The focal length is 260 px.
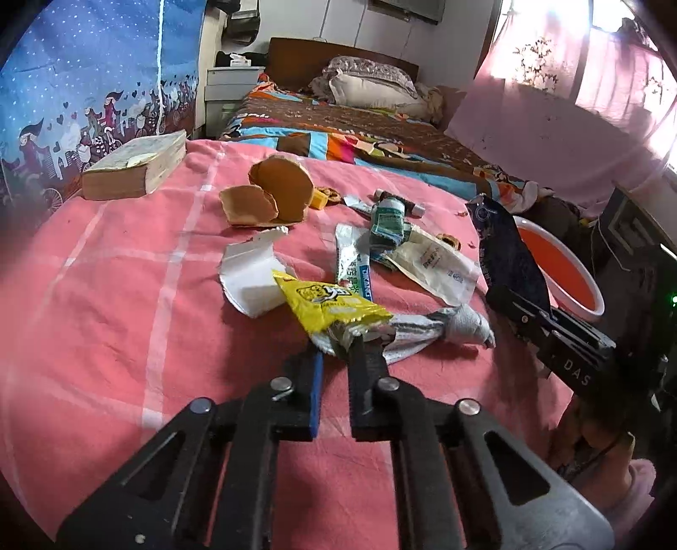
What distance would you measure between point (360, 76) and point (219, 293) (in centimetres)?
207.5

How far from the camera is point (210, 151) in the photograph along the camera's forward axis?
27.1cm

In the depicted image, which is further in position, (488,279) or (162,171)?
(162,171)

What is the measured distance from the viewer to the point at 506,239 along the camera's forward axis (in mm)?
158

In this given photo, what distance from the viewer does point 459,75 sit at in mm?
1490

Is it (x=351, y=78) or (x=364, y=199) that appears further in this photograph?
(x=351, y=78)

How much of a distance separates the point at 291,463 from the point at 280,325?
2.72 inches

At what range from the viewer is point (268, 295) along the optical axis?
0.450ft

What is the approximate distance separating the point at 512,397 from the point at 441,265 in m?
0.11

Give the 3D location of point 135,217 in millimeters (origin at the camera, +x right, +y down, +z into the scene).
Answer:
(-161, -42, 162)

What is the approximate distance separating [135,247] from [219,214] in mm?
71

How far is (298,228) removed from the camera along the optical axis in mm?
193

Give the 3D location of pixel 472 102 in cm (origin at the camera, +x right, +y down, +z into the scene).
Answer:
(96.0, -116.5, 133.8)

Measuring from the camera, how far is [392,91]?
5.345 feet

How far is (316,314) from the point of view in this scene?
109 mm

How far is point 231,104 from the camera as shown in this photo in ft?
5.19

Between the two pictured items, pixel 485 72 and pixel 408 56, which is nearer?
pixel 485 72

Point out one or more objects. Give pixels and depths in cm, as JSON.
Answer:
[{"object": "pink checked cloth", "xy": [127, 296], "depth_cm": 11.3}, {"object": "striped sachet", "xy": [353, 267], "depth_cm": 15.7}, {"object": "yellow snack wrapper", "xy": [330, 303], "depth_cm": 11.3}, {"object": "torn white paper", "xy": [250, 275], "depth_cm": 14.5}, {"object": "grey wad", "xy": [461, 324], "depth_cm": 12.5}, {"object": "blue bag", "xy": [504, 254], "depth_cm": 16.0}]
